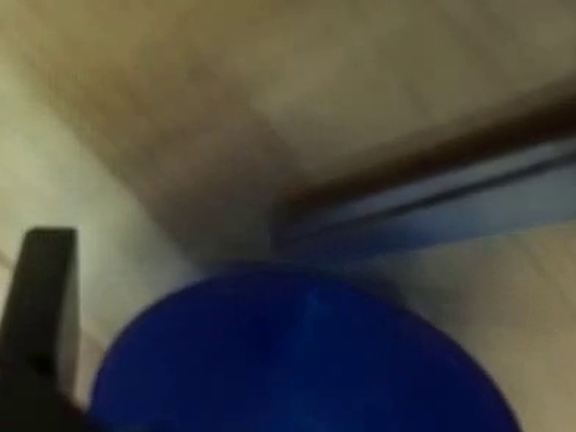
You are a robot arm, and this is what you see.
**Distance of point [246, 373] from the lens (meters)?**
0.152 m.

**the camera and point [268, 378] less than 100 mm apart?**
No.

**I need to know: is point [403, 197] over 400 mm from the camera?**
No.

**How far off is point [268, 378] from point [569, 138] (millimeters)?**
52 mm.

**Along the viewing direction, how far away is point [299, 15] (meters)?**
0.143 m.

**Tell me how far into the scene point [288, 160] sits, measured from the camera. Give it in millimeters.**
161 mm.

